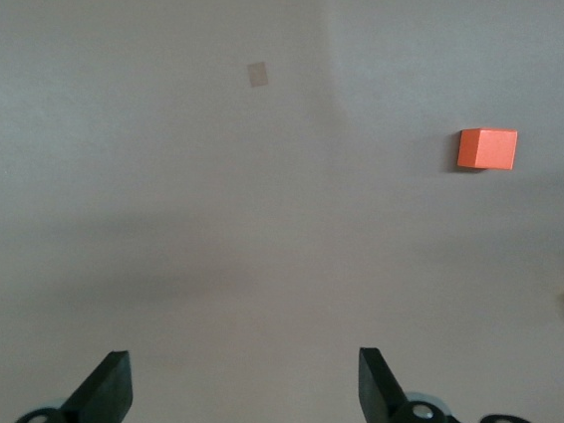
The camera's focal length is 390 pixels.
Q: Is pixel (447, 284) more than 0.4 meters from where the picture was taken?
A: yep
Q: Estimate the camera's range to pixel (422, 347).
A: Approximately 0.581 meters.
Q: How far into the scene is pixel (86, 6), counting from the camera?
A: Around 0.481 meters.
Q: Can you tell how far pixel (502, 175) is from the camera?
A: 0.539 meters, roughly.
